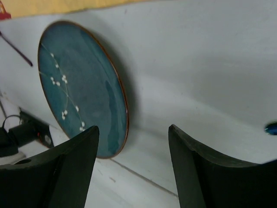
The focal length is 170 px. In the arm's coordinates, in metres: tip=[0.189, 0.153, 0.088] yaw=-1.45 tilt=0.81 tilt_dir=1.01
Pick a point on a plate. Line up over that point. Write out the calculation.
Plate: pixel (82, 86)
Where the gripper would land: (170, 104)
Error right in the picture ≈ -0.145 m
Error up in the picture ≈ -0.001 m
Picture right, in the arm's axes = (cos(yaw), sin(yaw)) = (cos(-1.45), sin(-1.45)) = (0.121, -0.993)
Picture up, in the arm's axes = (-sin(yaw), cos(yaw)) = (0.993, 0.121)
Move = error right * picture right + error up * picture up = -0.145 * (0.121, -0.993) + (-0.001) * (0.993, 0.121) = (-0.019, 0.144) m
New position = tip + move = (0.189, 0.153) + (-0.019, 0.144) = (0.170, 0.297) m
Distance to move = sqrt((-0.019)^2 + 0.144^2) = 0.145 m
Already lined up (within 0.02 m)? 0.145 >= 0.02, so no
